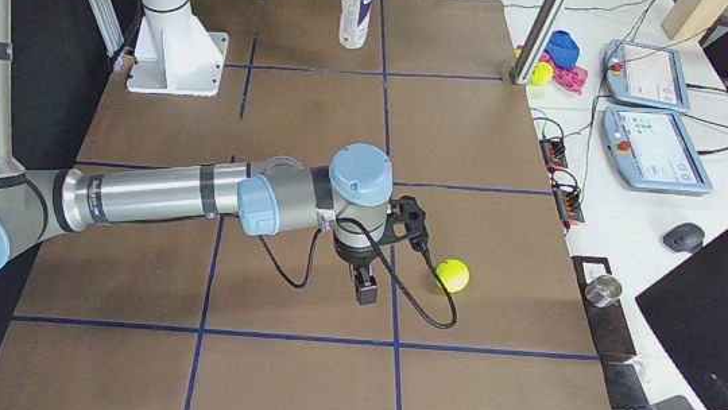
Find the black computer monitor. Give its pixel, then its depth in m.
(688, 309), 0.882 m
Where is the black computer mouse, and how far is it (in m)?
(688, 238), 1.233 m
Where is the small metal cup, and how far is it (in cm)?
(605, 290), 108.2 cm
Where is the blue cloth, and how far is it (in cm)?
(564, 50), 164.8 cm
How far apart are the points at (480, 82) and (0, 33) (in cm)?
124.3
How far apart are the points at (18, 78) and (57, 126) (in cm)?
24.6
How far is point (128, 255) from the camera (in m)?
1.121
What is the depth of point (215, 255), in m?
1.118
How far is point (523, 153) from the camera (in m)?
1.291
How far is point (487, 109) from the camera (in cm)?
138.2
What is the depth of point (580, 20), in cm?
177.7
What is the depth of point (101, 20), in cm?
134.3
